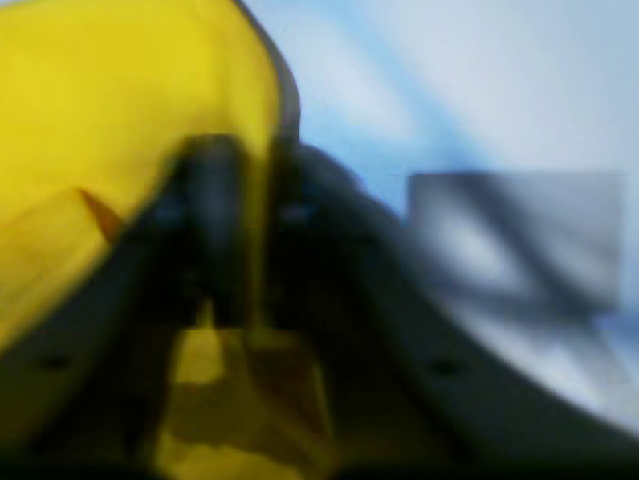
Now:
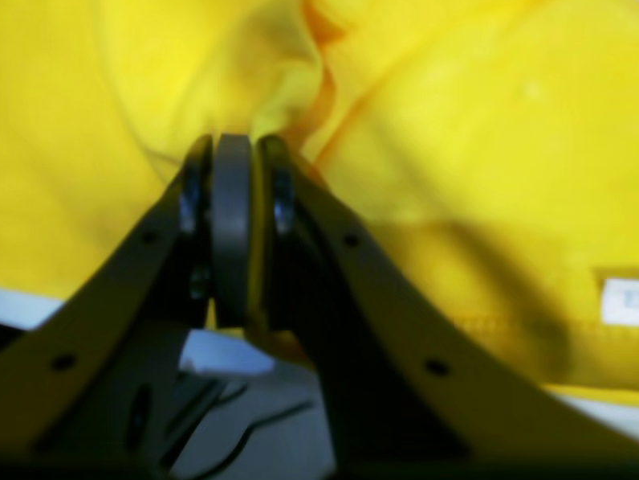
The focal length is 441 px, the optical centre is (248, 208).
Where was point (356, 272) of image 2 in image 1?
on the gripper
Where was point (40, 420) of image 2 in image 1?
on the gripper
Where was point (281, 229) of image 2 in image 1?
on the gripper
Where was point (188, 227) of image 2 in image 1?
on the gripper
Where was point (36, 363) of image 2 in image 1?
on the gripper
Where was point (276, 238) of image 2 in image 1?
on the gripper
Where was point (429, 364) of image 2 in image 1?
on the gripper
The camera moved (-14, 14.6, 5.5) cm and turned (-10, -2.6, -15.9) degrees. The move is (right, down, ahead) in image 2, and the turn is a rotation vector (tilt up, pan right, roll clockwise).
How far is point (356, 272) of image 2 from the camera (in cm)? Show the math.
Same point in image 1: it moves with the camera, so can't triangulate
Estimated depth ≈ 7.5 cm
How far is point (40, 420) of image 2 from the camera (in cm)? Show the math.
Same point in image 1: it moves with the camera, so can't triangulate
Estimated depth ≈ 4.9 cm
